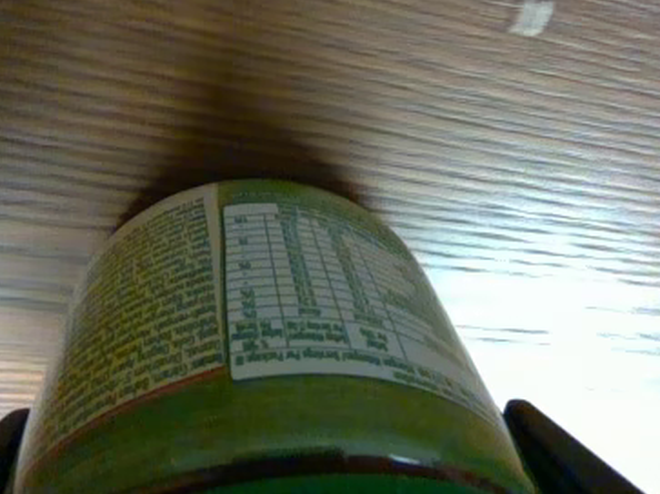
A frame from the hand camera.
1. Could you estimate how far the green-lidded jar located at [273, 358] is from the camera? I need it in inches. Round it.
3
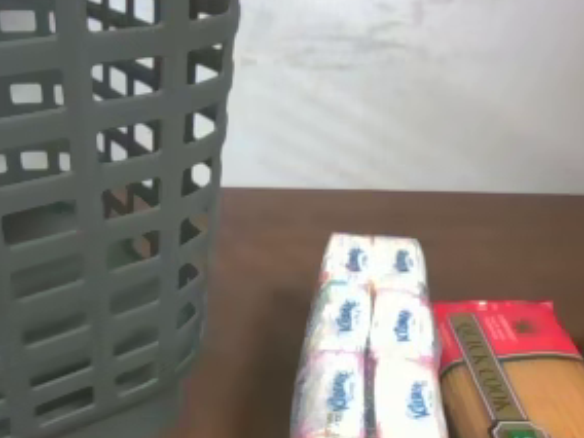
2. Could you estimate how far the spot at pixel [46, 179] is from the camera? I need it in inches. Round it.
9
